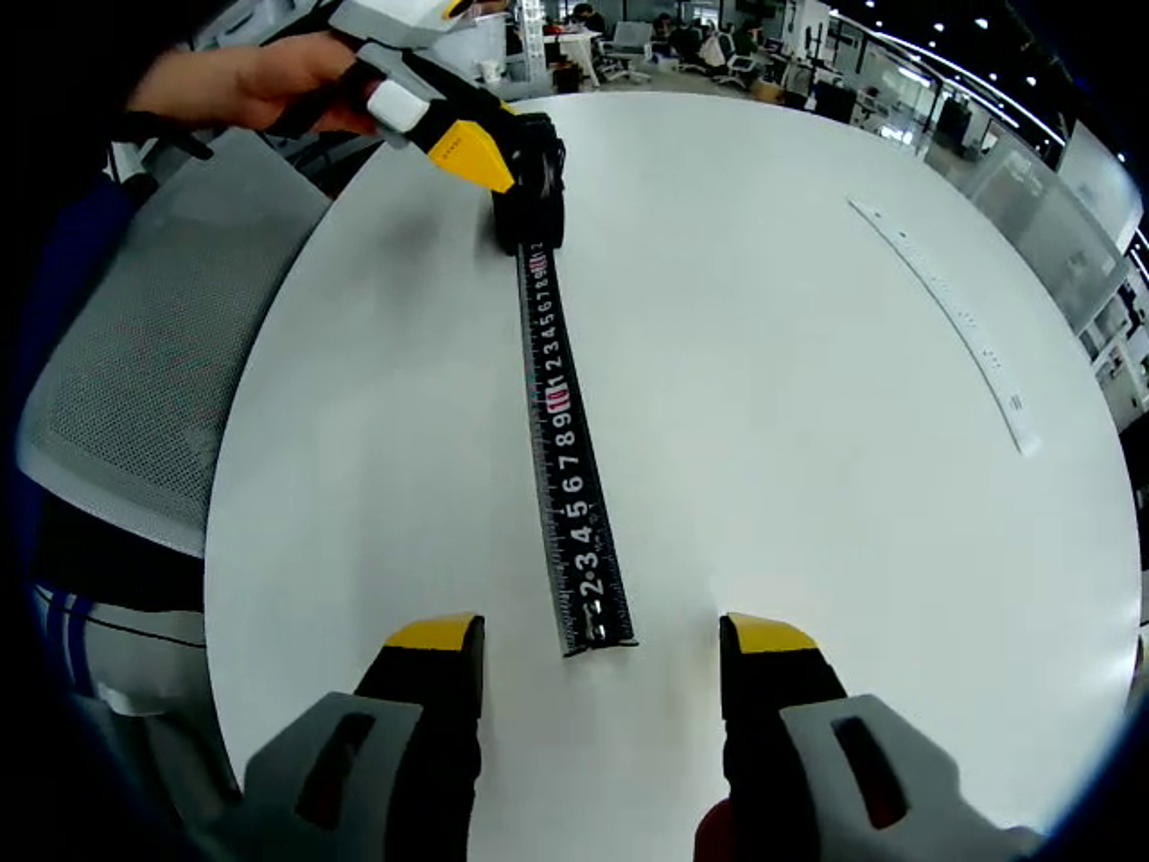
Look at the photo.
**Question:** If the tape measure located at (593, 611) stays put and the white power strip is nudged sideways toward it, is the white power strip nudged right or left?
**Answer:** left

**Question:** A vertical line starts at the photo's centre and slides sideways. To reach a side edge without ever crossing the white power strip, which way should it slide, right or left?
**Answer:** left

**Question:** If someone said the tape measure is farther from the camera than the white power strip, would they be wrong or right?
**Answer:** wrong

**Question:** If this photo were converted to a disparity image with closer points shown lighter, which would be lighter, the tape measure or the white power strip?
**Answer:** the tape measure

